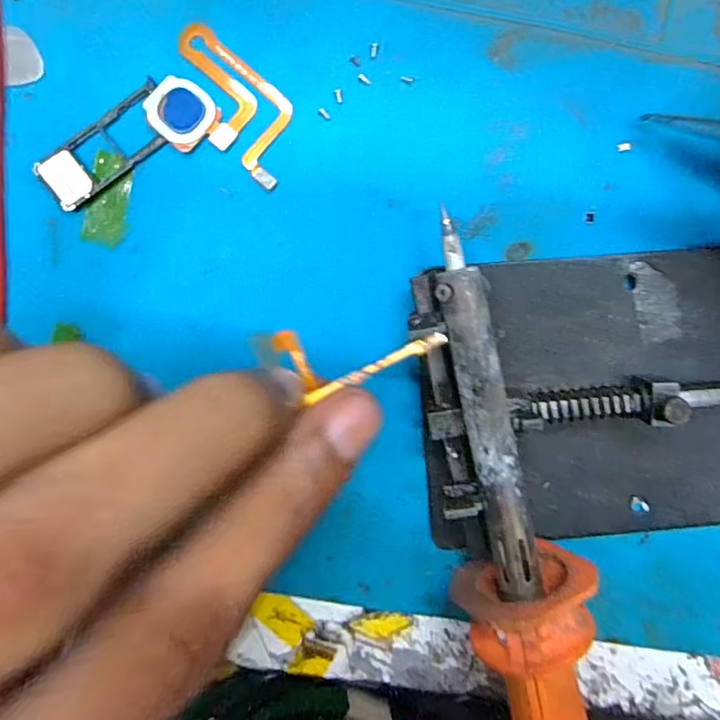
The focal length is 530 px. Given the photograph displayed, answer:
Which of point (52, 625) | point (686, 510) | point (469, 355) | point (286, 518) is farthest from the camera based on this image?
point (686, 510)

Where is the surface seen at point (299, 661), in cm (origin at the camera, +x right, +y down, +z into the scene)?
(-1.5, 8.4, 16.3)

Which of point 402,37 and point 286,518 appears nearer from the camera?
point 286,518

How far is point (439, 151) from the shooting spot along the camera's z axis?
13.7 centimetres

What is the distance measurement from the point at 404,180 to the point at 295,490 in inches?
3.55

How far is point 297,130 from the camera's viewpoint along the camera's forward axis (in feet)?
0.448

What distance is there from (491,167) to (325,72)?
51 millimetres

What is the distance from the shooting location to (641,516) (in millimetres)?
149

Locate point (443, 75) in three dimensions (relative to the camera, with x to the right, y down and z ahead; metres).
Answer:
(0.023, -0.077, 0.132)

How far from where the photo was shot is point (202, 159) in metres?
0.139

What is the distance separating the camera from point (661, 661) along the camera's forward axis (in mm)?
158

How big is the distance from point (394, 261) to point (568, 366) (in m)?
0.057

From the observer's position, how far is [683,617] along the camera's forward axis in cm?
15.4

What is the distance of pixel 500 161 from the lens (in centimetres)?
13.6

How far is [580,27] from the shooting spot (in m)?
0.127

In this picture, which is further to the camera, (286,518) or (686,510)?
(686,510)

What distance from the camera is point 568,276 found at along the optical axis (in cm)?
13.9

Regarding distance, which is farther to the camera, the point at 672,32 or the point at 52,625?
the point at 672,32

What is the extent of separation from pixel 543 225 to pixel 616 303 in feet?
0.097

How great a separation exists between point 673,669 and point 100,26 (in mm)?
240

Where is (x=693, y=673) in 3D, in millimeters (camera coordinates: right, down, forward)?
(100, 92, 158)

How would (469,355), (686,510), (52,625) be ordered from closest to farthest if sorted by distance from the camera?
(52,625)
(469,355)
(686,510)

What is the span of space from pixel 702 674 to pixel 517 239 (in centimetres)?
14.1
